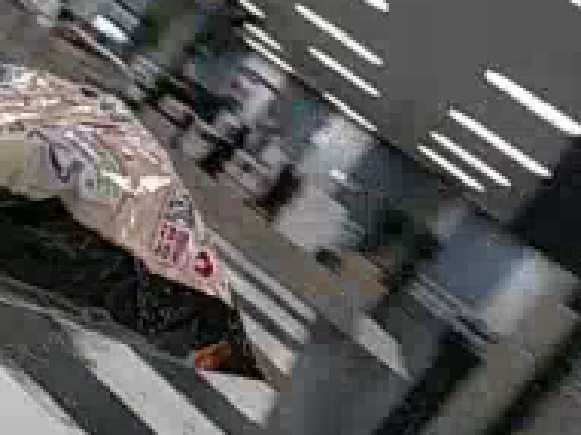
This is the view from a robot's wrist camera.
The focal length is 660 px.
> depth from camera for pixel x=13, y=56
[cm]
662
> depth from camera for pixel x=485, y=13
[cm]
497
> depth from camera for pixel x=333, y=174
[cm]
1140
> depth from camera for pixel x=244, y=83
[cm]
1033
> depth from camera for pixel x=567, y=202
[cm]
137
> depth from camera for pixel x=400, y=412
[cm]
245
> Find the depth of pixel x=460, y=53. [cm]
618
